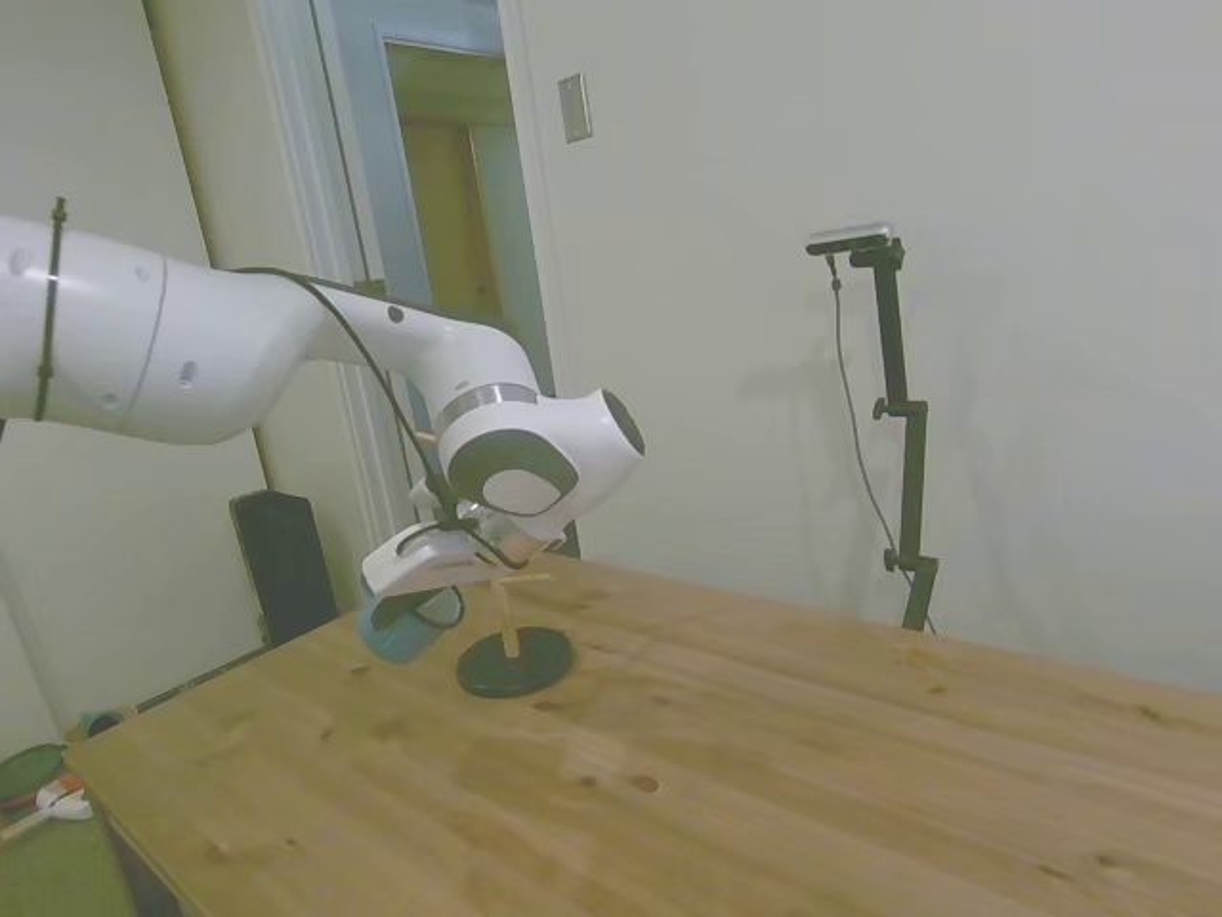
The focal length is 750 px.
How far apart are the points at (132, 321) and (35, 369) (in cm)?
5.0
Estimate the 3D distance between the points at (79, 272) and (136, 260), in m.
0.032
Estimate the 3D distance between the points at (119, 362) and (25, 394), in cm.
4.6
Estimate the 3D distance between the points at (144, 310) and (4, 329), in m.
0.061
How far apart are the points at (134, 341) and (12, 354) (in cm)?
5.3
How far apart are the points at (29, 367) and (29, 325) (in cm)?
2.2
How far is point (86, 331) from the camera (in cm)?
38.9
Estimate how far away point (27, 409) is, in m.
0.399
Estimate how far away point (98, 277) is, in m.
0.395
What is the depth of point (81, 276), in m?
0.390
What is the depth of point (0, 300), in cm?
36.9
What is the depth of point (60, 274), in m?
0.384
